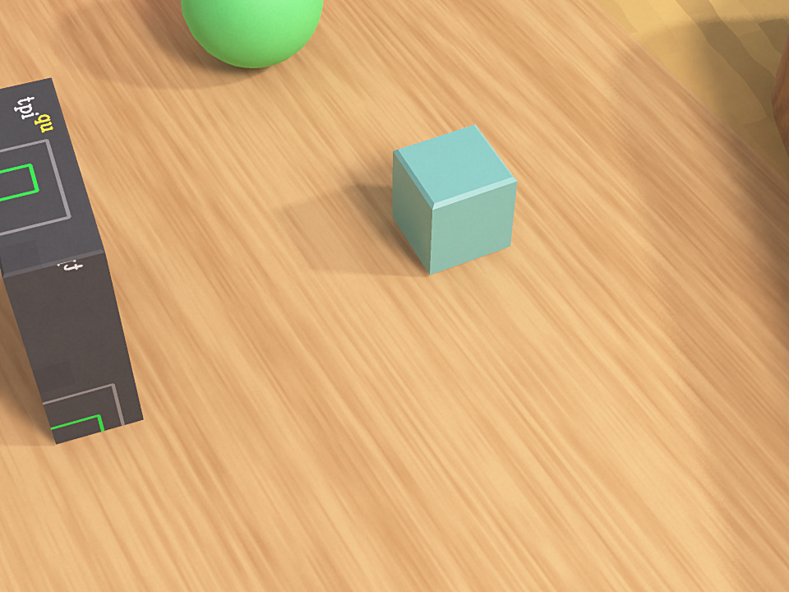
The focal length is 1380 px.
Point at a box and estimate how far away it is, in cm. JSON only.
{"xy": [59, 271], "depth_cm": 38.7}
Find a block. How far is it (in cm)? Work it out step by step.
Position in the image: (453, 198)
Edges: (433, 138), (475, 257)
Apparent size = sqrt((475 - 433)^2 + (257 - 138)^2) = 126 px
Real size: about 4.5 cm
Depth = focal length * real size / apparent size = 1380 * 4.5 / 126 = 49.3 cm
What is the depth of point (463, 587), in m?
0.413
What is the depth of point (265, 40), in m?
0.532
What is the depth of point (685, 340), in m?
0.474
